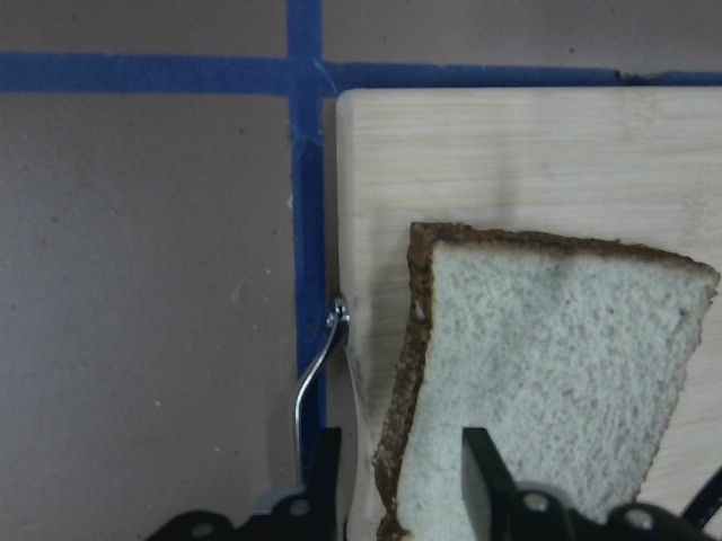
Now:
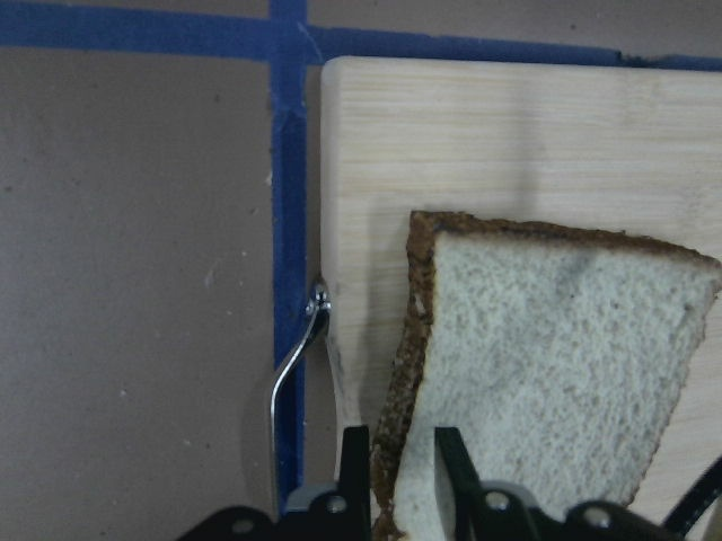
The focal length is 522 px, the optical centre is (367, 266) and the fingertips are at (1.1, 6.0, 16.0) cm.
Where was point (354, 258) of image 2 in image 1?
[372, 273]
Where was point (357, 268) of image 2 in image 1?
[374, 283]
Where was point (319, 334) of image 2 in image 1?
[339, 344]
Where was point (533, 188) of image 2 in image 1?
[537, 203]
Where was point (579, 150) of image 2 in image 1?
[580, 165]
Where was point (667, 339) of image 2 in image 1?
[663, 344]
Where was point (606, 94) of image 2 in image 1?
[604, 112]
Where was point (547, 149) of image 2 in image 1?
[549, 166]
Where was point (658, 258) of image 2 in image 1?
[651, 265]
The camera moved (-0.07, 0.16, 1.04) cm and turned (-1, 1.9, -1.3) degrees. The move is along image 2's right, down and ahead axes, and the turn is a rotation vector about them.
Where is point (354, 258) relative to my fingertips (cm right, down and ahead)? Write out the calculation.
Match in image 1: (372, 273)
Lens distortion: small
With the camera's turn undone = (372, 273) rotated by (1, -1.9, 1.3) degrees = (355, 264)
Disparity in y = 264 − 258 = 6 px, too small to triangulate
Depth ≈ 14.6 cm
Right of the camera = (x − centre x) × depth ÷ focal length = (354 − 367) × 14.6 ÷ 522 = -0.4 cm
Down from the camera = (y − centre y) × depth ÷ focal length = (258 − 266) × 14.6 ÷ 522 = -0.2 cm
Offset = (right, down, depth) − fingertips = (-0.4, -0.2, 14.6) − (1.1, 6.0, 16.0) = (-1.5, -6.2, -1.4) cm
If I closed now, would that point be between the fingertips? no
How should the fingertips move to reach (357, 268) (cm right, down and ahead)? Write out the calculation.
Match in image 1: (374, 283)
Lens distortion: small
With the camera's turn undone = (374, 283) rotated by (1, -1.9, 1.3) degrees = (356, 274)
Disparity in y = 274 − 268 = 6 px, too small to triangulate
Depth ≈ 14.7 cm
Right of the camera = (x − centre x) × depth ÷ focal length = (357 − 367) × 14.7 ÷ 522 = -0.3 cm
Down from the camera = (y − centre y) × depth ÷ focal length = (268 − 266) × 14.7 ÷ 522 = 0.1 cm
Offset = (right, down, depth) − fingertips = (-0.3, 0.1, 14.7) − (1.1, 6.0, 16.0) = (-1.4, -5.9, -1.3) cm
If I closed now, would that point be between the fingertips? no
